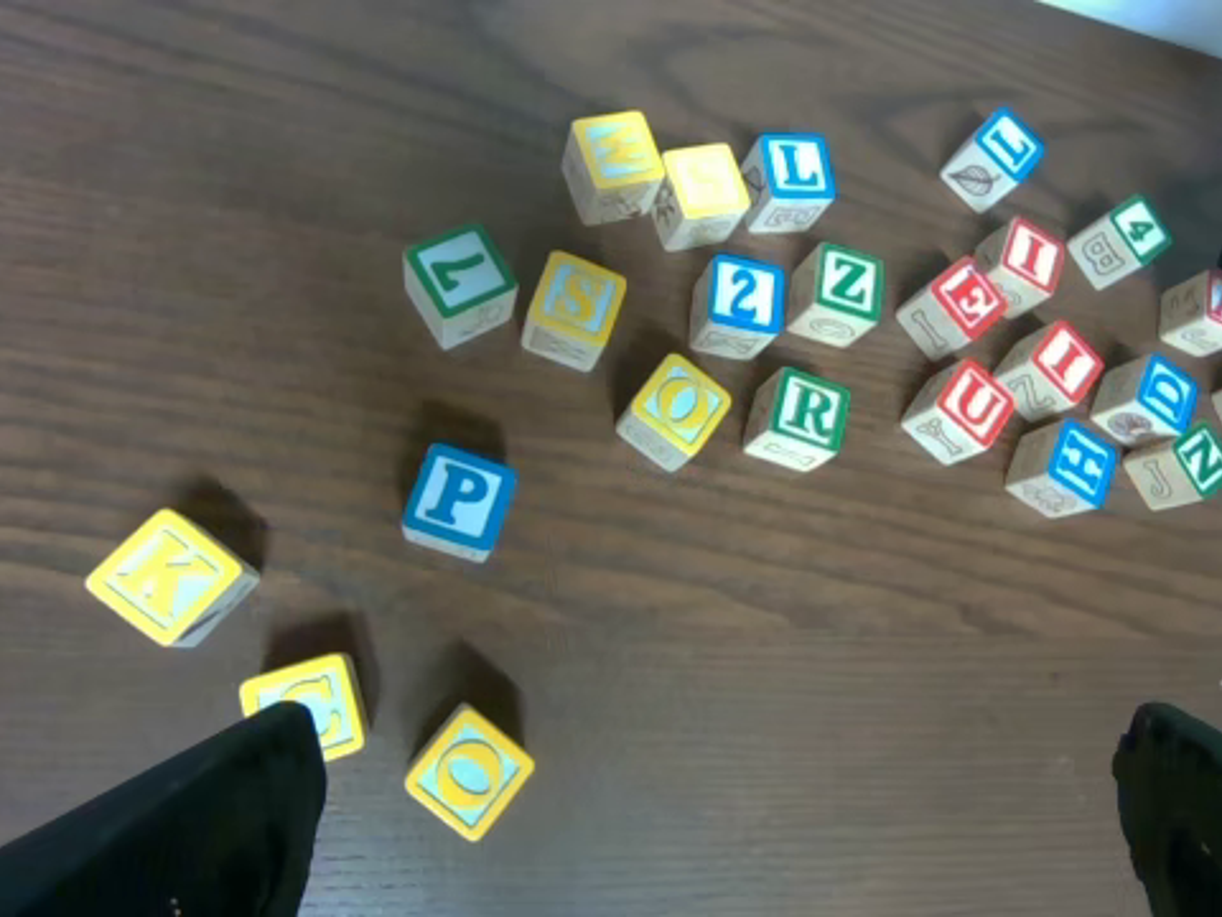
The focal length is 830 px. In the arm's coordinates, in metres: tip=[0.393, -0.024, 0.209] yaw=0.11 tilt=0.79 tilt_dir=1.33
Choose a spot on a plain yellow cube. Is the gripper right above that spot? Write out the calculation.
Plain yellow cube: pixel (174, 582)
Spot straight below the gripper: (509, 709)
Gap right in the picture ≈ -0.103 m
Gap up in the picture ≈ 0.036 m
Picture right, in the arm's axes = (cos(yaw), sin(yaw)) = (cos(0.11), sin(0.11)) = (0.994, 0.110)
Picture up, in the arm's axes = (-sin(yaw), cos(yaw)) = (-0.110, 0.994)
Move = gap right * picture right + gap up * picture up = -0.103 * (0.994, 0.110) + 0.036 * (-0.110, 0.994) = (-0.106, 0.024) m
Target = tip + move = (0.393, -0.024) + (-0.106, 0.024) = (0.287, 0.000) m
Distance to move = sqrt((-0.106)^2 + 0.024^2) = 0.109 m
Lined up (within 0.02 m)? 0.109 >= 0.02, so no
